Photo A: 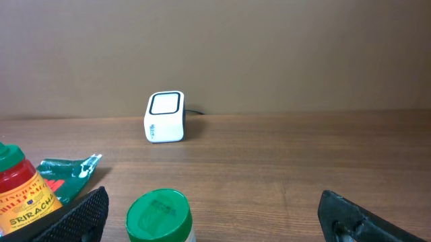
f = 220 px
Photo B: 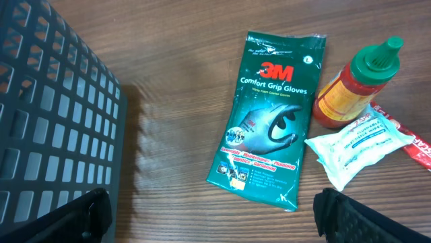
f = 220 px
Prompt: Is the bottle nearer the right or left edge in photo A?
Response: Left.

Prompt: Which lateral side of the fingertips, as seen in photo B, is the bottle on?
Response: Right.

